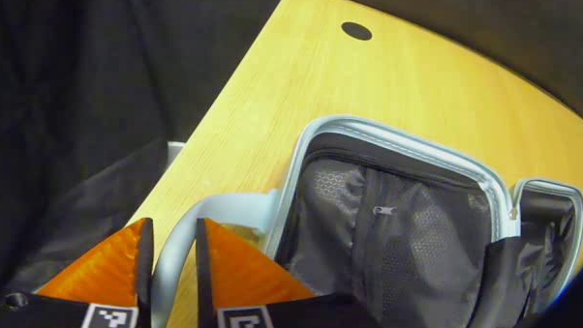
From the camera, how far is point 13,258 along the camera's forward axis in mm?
472

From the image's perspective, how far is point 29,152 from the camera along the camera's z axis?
0.437 m

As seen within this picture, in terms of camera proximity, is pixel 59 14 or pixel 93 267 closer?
pixel 93 267

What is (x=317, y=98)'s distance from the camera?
35.5cm

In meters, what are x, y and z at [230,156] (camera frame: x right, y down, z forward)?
(-0.055, -0.008, 0.274)

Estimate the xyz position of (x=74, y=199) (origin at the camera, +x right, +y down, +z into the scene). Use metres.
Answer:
(-0.496, 0.124, 0.603)

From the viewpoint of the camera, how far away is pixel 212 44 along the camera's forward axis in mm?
595

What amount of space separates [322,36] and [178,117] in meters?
0.488

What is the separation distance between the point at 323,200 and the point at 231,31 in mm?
481

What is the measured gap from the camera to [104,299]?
3.04 inches

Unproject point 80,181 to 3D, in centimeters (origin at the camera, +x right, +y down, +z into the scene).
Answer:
(-49.1, 7.0, 62.0)

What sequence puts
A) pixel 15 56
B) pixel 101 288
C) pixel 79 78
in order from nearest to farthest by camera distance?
1. pixel 101 288
2. pixel 15 56
3. pixel 79 78

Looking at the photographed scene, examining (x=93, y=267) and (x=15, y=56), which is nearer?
(x=93, y=267)

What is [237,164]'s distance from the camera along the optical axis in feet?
0.889

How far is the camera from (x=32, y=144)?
1.433ft

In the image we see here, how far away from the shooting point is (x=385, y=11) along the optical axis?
48.9 centimetres

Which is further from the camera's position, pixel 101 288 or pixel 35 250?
pixel 35 250

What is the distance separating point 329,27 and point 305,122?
0.794 feet

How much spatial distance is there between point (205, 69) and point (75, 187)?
1.500 ft

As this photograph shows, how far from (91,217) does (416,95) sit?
714mm

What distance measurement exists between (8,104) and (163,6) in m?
0.381

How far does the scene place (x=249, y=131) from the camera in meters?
0.297

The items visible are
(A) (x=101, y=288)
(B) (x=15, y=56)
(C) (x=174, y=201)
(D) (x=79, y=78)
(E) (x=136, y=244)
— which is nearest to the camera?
(A) (x=101, y=288)
